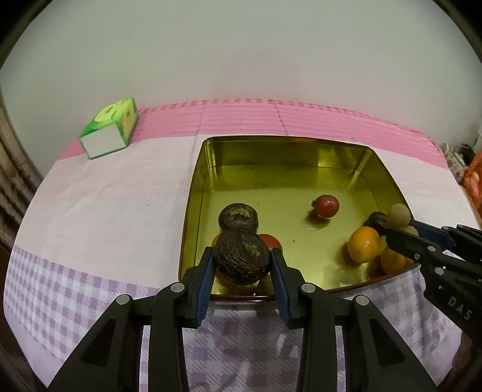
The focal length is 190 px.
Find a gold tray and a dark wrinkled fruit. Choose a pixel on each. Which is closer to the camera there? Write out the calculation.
Gold tray: pixel (286, 150), depth ≈ 23.0 cm
Dark wrinkled fruit: pixel (241, 261), depth ≈ 10.1 cm
Compare the depths: 10.1 < 23.0
Closer: dark wrinkled fruit
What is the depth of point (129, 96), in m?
0.353
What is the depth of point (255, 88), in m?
0.373
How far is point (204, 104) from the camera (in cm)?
37.7
